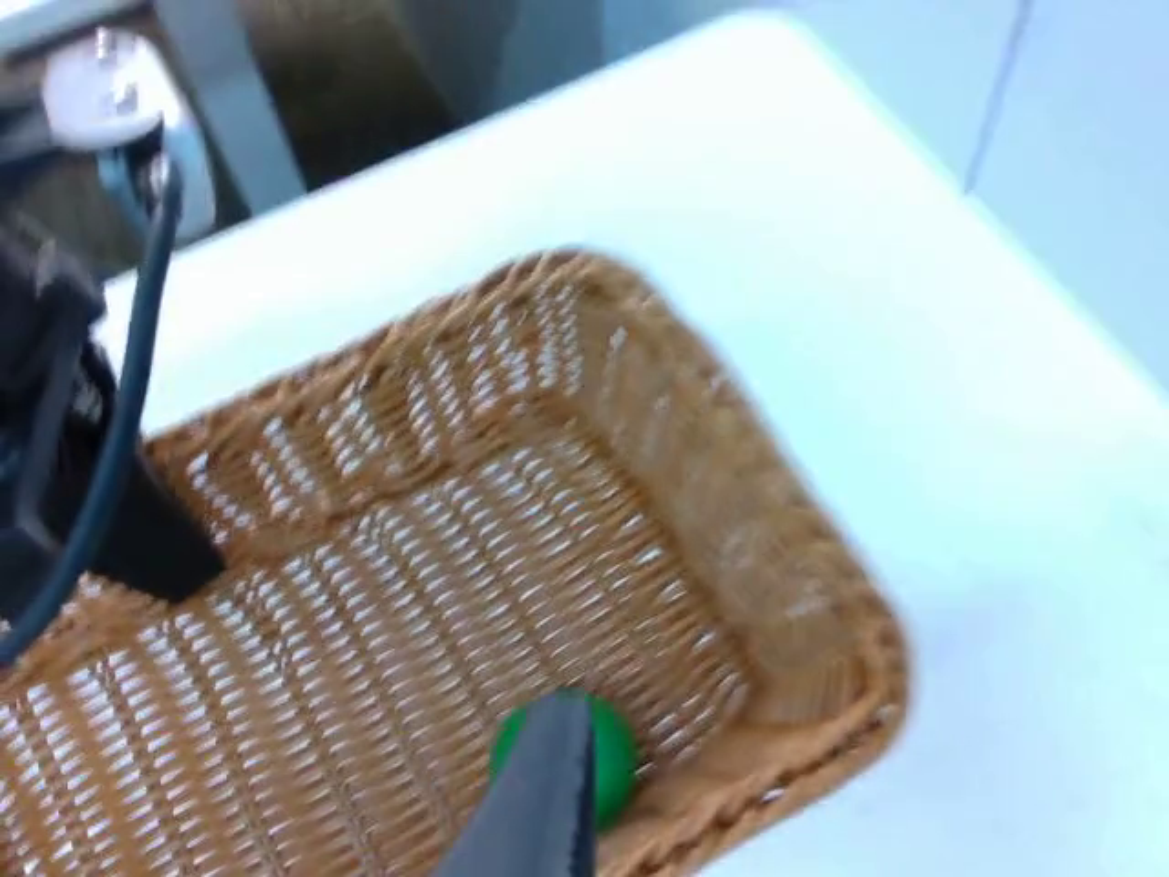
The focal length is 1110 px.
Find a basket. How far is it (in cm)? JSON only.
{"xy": [517, 497], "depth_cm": 59.7}
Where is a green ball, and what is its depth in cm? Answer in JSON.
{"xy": [614, 744], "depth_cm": 47.1}
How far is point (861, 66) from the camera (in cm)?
73.4
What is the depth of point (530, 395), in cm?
59.4
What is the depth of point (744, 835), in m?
0.373
